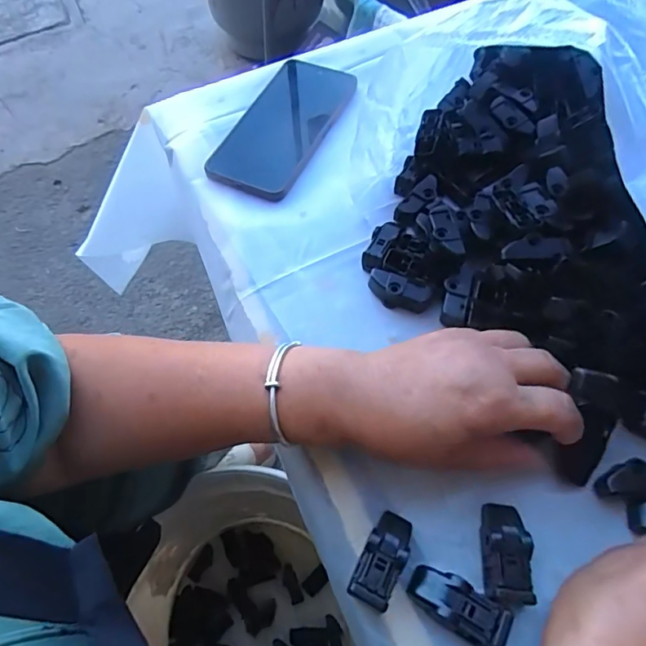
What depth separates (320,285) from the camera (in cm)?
37.6

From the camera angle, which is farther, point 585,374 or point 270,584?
point 270,584

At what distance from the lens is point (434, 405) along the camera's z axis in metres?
0.272

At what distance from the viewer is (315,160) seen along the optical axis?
0.433 m

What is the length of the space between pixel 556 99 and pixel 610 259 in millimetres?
163

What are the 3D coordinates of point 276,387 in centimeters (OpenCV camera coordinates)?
(-2.7, 3.6, 28.3)

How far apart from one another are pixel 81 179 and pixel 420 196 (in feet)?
3.334

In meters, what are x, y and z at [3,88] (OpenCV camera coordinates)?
(-0.844, -0.620, 1.228)

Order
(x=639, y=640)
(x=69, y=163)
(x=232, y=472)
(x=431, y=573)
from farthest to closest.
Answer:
(x=69, y=163) → (x=232, y=472) → (x=431, y=573) → (x=639, y=640)

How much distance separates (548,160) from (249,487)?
423 mm

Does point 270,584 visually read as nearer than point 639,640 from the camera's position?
No

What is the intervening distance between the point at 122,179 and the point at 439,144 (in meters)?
0.328

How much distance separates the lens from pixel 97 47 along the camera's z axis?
129.1cm

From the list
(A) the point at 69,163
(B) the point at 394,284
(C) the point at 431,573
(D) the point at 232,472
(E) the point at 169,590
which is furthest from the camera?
(A) the point at 69,163

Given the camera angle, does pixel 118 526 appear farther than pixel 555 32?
Yes

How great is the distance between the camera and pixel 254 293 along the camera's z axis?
0.375 meters

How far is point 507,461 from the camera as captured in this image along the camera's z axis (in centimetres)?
29.9

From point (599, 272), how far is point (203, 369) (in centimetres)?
25.4

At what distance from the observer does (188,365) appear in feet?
0.982

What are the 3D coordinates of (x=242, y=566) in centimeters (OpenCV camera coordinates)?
(-11.9, 35.0, 73.7)

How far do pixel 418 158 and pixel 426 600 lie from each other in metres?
0.311

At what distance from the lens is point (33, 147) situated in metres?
1.186

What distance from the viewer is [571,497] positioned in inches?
12.34
